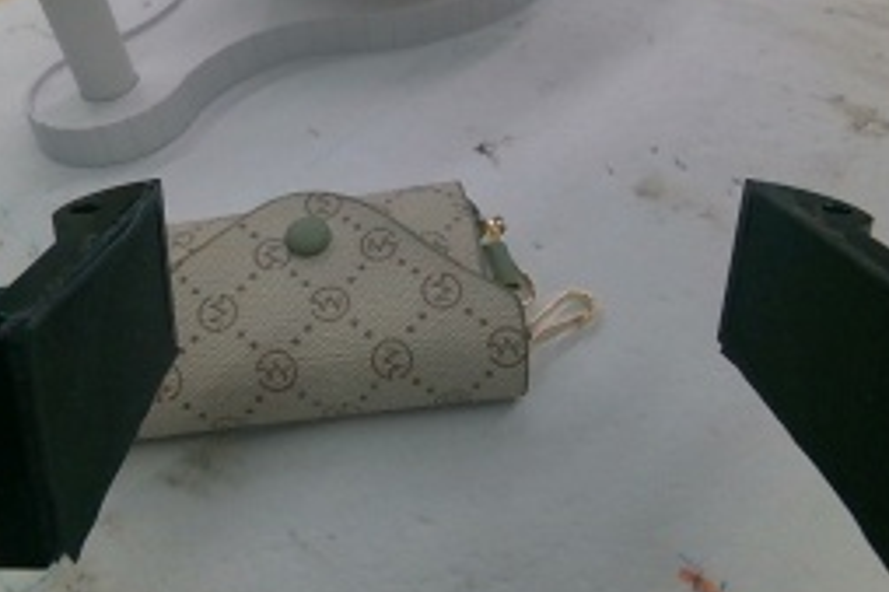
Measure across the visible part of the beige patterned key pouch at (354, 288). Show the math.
Physical size ≈ 4.9 cm
Opposite edges: (344, 198), (368, 411)
Size in pixels = sqrt((368 - 344)^2 + (411 - 198)^2) = 214 px
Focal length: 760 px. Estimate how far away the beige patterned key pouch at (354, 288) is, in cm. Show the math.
Distance = focal length * physical size / size in pixels = 760 * 4.9 / 214 = 17.4 cm
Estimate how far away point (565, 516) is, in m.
0.156
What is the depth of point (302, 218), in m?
0.177
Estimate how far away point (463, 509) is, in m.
0.159
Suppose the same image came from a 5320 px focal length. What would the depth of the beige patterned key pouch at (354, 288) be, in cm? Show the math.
Distance = focal length * physical size / size in pixels = 5320 * 4.9 / 214 = 121.8 cm
